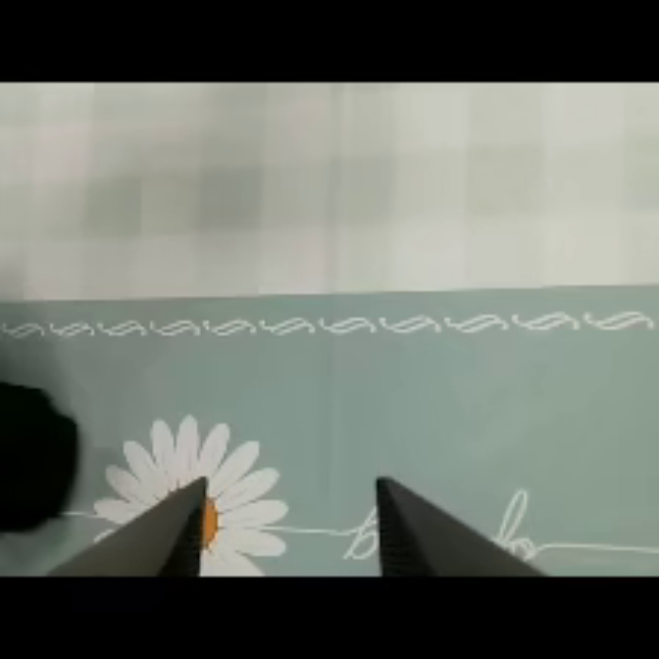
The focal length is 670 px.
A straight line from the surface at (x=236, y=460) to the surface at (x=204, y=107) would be 22.5 cm long.
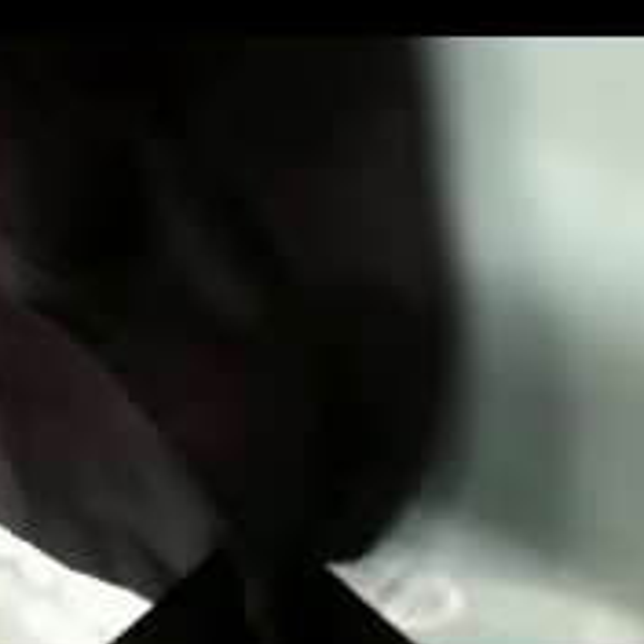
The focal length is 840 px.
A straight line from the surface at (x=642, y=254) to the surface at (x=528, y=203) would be 1.6 cm long.
